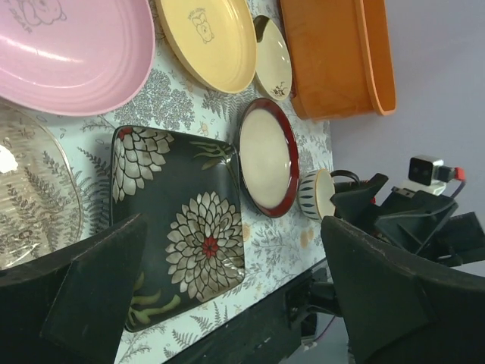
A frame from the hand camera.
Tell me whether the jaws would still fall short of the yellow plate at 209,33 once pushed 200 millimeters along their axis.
Yes.
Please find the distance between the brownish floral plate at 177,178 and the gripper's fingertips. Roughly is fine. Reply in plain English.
That's about 209 millimeters.
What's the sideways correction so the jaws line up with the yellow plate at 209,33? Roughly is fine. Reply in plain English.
Around 39 millimeters to the left.
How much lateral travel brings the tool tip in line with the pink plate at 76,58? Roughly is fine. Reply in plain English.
Close to 145 millimeters to the left.
